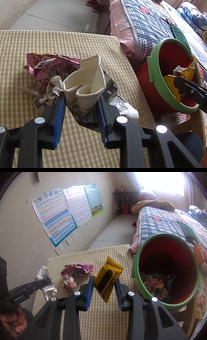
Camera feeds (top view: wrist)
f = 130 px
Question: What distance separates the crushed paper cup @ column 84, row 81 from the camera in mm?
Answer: Looks like 113 mm.

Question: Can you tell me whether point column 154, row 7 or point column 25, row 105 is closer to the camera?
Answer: Point column 25, row 105 is closer to the camera.

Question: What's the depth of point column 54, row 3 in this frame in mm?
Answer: Estimated at 1204 mm.

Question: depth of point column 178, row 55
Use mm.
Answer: Roughly 448 mm from the viewpoint.

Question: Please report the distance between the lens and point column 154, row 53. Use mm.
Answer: Close to 350 mm.

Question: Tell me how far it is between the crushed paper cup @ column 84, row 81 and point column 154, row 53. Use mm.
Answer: About 299 mm, straight-line.

